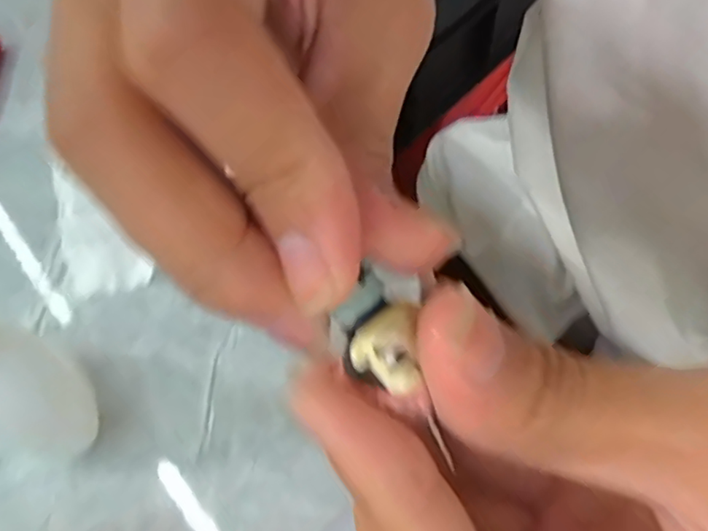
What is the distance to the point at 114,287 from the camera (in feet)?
0.612

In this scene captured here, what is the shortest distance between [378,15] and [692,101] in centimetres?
13.2

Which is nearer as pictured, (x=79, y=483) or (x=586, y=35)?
(x=79, y=483)

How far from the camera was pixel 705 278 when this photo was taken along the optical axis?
0.716ft

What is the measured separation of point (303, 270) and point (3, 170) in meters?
0.193

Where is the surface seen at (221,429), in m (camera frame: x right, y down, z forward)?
(-0.039, 0.048, 0.165)

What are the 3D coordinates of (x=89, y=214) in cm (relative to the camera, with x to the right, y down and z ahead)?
(-9.5, -1.8, 20.1)

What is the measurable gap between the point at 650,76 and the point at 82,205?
200 millimetres

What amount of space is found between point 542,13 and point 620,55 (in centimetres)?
3.2

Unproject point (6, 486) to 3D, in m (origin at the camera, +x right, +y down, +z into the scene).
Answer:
(-0.099, 0.063, 0.158)

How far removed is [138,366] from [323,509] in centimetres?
7.1

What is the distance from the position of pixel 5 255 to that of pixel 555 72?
0.211 meters

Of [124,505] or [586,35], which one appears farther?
[586,35]

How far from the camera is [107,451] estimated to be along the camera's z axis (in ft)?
0.533

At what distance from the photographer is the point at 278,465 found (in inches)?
6.31

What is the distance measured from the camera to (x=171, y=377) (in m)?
0.173

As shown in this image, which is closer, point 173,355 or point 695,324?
point 173,355

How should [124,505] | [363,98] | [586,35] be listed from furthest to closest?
[586,35] > [124,505] > [363,98]

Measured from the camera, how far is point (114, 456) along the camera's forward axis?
6.38 inches

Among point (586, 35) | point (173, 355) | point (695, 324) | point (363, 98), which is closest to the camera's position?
point (363, 98)

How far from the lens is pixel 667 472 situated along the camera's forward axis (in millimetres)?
86

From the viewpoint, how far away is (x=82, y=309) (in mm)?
183

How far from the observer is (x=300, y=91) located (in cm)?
7.9
